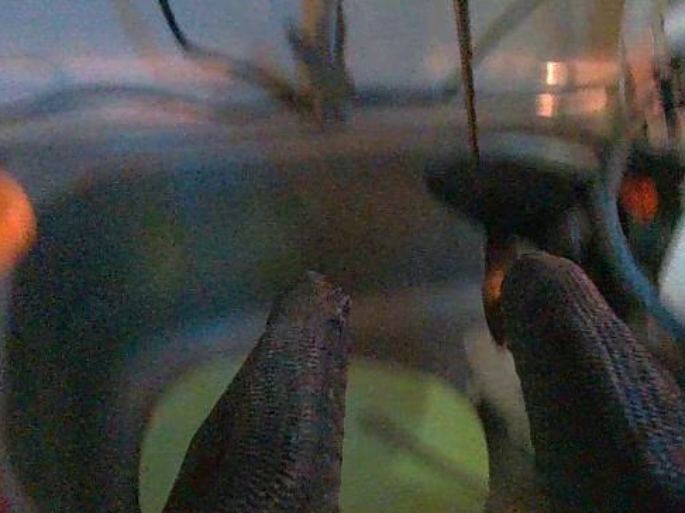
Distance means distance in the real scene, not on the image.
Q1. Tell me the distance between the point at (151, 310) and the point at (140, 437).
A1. about 9.5 cm

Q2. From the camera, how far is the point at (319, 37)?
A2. about 47.6 cm

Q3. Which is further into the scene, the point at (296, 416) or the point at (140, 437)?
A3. the point at (140, 437)

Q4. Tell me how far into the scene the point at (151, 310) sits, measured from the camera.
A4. about 44.3 cm

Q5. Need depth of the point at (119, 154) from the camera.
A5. about 40.1 cm

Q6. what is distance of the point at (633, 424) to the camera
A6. about 6.0 cm

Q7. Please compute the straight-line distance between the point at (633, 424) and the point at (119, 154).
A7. about 39.7 cm

